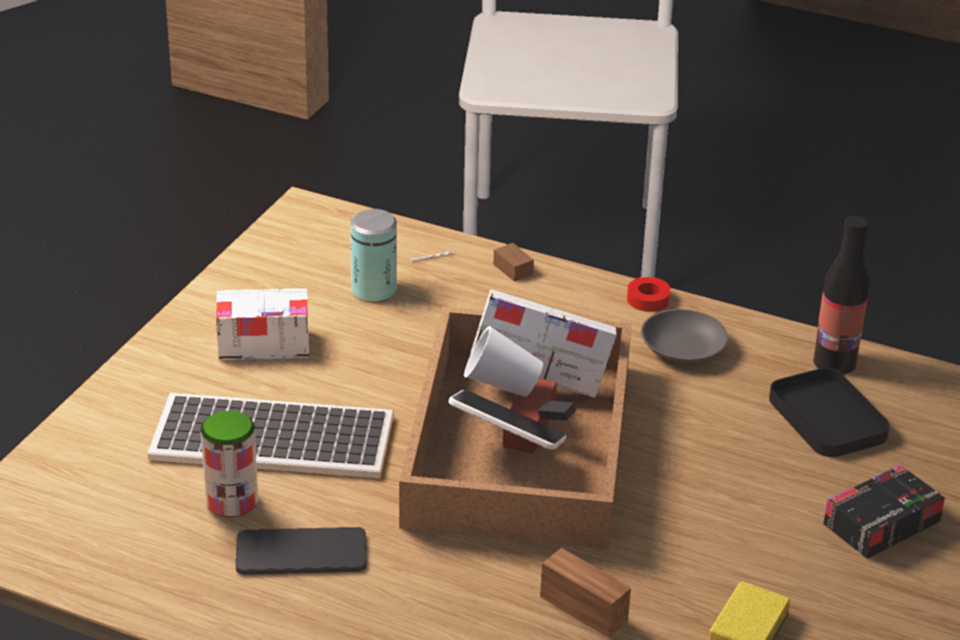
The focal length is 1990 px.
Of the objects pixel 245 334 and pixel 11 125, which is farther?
pixel 11 125

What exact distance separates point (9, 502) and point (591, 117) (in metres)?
1.818

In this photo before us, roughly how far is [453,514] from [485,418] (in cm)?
13.9

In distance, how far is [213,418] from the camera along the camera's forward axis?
2437 mm

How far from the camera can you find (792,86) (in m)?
5.051

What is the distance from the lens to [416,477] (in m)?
2.427

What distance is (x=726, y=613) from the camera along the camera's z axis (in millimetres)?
2315

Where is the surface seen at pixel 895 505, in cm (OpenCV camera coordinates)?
(51.3, 22.9, 245.8)

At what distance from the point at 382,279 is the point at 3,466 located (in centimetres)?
60.9

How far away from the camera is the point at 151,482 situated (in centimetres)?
252.4

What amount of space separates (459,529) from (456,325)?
1.230ft

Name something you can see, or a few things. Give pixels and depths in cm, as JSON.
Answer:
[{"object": "can", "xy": [373, 255], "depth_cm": 281.6}, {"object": "box", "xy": [262, 324], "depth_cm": 271.3}]

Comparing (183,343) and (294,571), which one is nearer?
(294,571)

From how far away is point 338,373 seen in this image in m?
2.724

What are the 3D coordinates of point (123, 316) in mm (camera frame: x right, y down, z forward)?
(-742, -7, 4146)

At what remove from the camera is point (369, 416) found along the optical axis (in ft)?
8.593

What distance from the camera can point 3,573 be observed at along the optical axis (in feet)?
7.803

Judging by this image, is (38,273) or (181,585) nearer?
(181,585)
